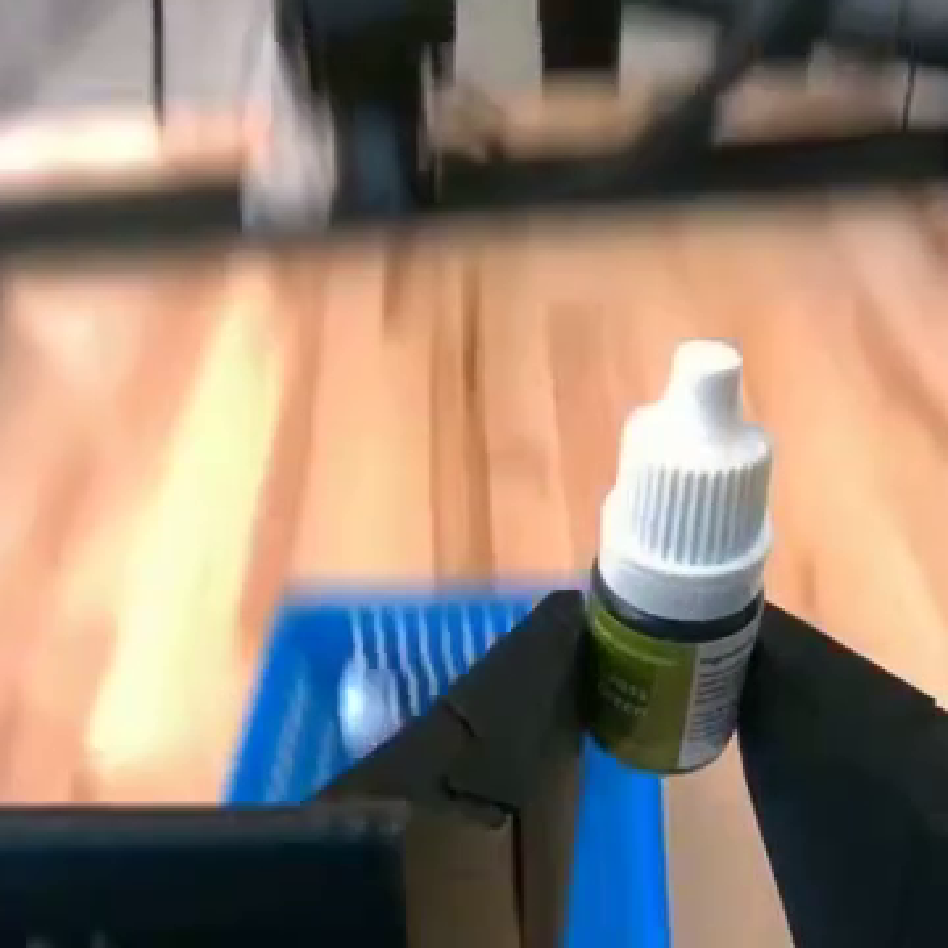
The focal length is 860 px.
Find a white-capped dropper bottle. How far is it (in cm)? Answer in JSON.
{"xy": [688, 530], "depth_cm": 7.9}
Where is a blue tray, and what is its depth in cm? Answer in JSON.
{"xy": [420, 633], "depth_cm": 26.7}
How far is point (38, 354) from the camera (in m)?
0.440
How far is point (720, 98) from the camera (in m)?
0.511
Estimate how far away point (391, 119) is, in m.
0.474
